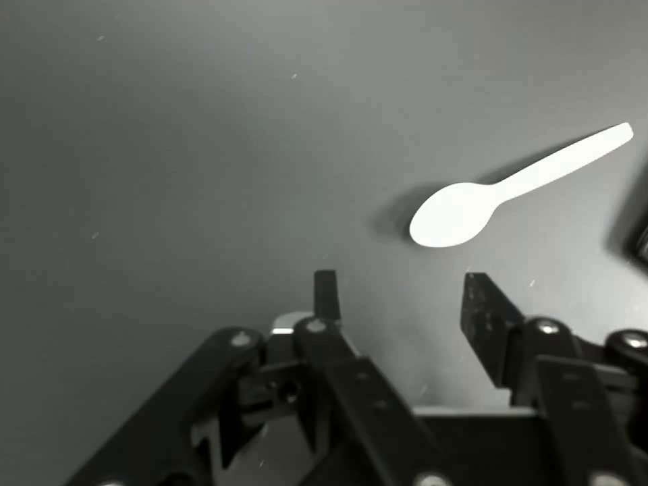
Measured from the camera, the white spoon at (495, 193) is 0.292 metres away.
The vector from the point at (35, 236) to the white spoon at (495, 193) has a length of 0.267 metres.
The range from the camera to the point at (203, 322) is 0.287 metres.
The depth of the point at (241, 225) is 0.287 metres.
From the viewpoint of this photo, the point at (35, 236) is 0.281 metres away.
Looking through the camera, the bench at (183, 169) is about 0.285 metres away.
